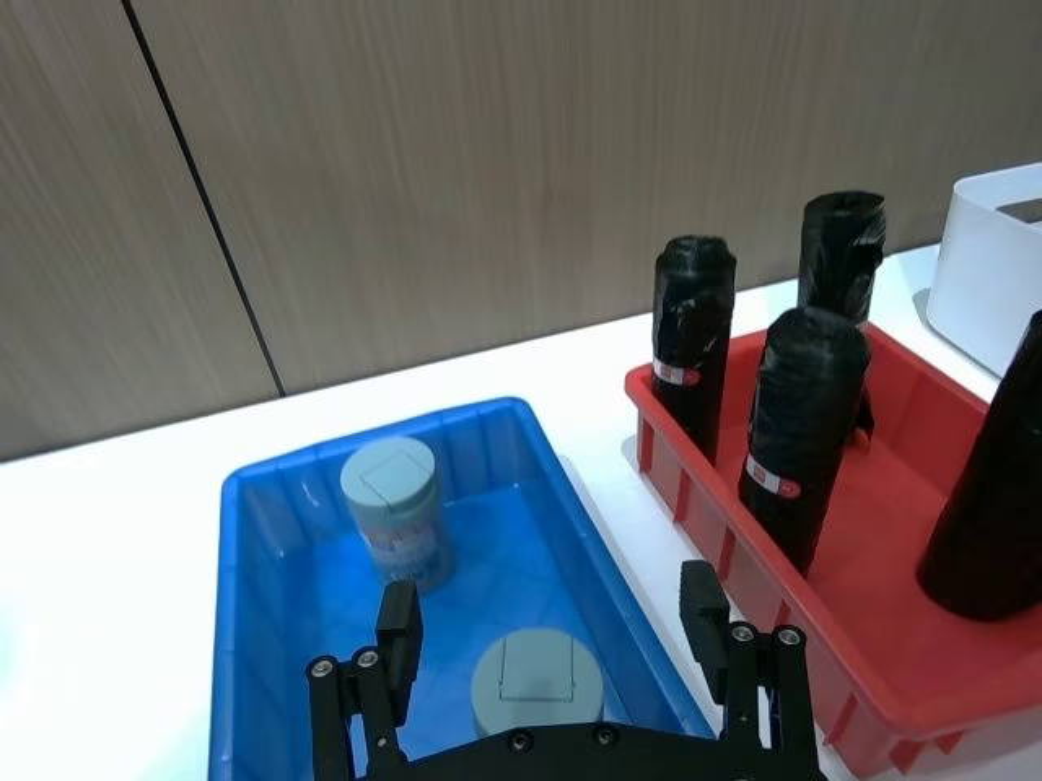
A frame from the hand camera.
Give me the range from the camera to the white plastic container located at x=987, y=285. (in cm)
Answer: 46.3 cm
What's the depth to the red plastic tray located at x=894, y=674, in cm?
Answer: 30.8 cm
